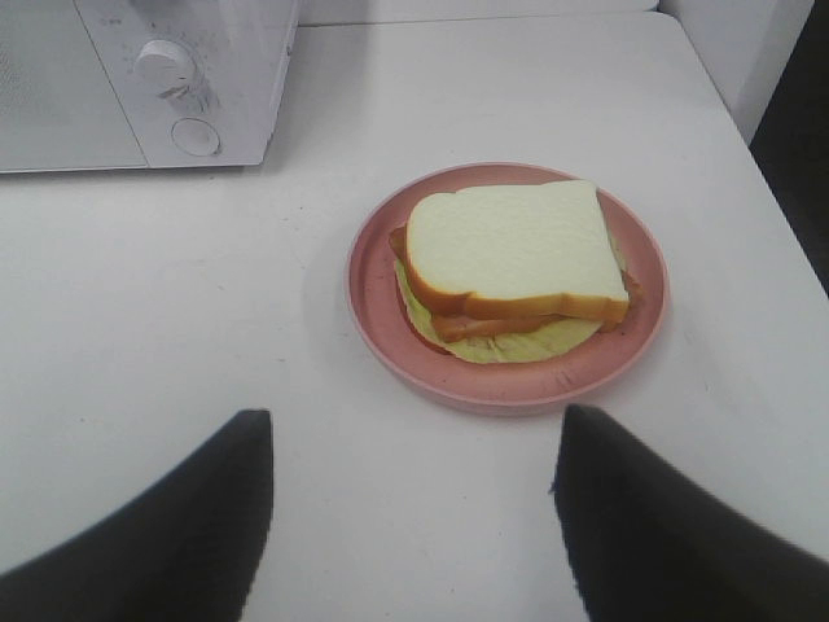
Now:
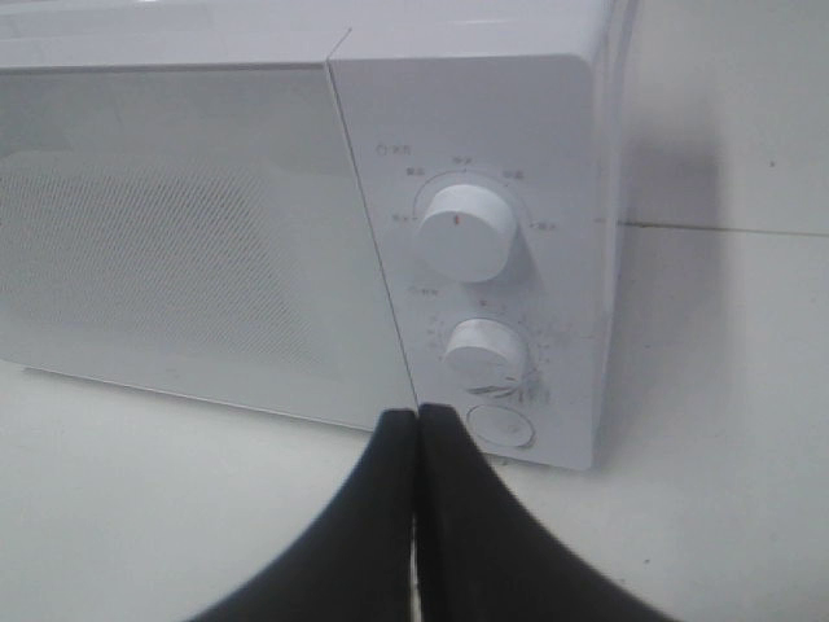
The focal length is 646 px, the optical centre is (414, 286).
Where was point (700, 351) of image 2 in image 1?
[346, 98]
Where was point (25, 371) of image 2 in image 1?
out of view
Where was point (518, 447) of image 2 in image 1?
[213, 155]
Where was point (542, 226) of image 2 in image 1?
out of view
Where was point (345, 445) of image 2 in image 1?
[86, 187]
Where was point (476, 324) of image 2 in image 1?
[152, 43]
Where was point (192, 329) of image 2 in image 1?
out of view
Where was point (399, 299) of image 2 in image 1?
[95, 32]
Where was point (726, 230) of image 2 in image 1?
[372, 23]
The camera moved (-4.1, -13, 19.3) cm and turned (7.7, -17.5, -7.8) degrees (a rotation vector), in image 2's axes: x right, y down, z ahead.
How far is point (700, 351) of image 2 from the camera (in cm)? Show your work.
Same point in image 1: (346, 98)
Lens distortion: small
With the camera's turn undone = (346, 98) rotated by (-7.7, 17.5, 7.8) degrees = (564, 193)
Shift in y = 193 − 351 = -158 px
Pixels from centre = 193 − 286 = -93 px
Depth = (focal length × move down − pixels from centre × move ahead) / shift = (646 × (-13) − (-93) × 19.3) / (-158) = (-8398 − (-1794.9)) / (-158) = -6603.1 / (-158) = 41.8 cm
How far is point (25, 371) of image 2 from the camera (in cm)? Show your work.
Same point in image 1: out of view, so can't triangulate
Depth by eye ≈ 50.8 cm
